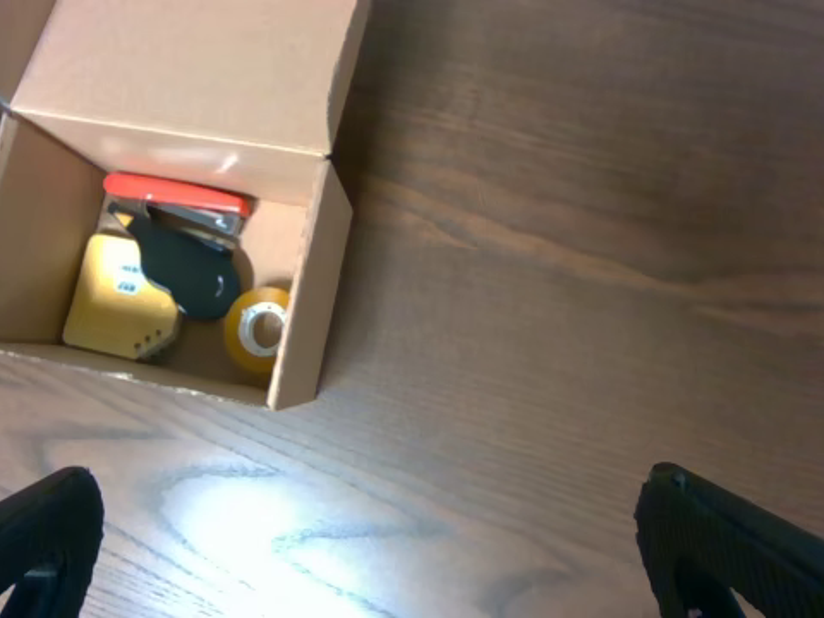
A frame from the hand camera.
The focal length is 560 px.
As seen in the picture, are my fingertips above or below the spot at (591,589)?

above

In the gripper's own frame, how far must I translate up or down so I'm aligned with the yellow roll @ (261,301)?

0.078m down

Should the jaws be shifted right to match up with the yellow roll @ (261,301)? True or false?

false

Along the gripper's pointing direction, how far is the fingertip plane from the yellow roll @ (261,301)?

0.263m

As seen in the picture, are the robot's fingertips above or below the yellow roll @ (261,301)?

below

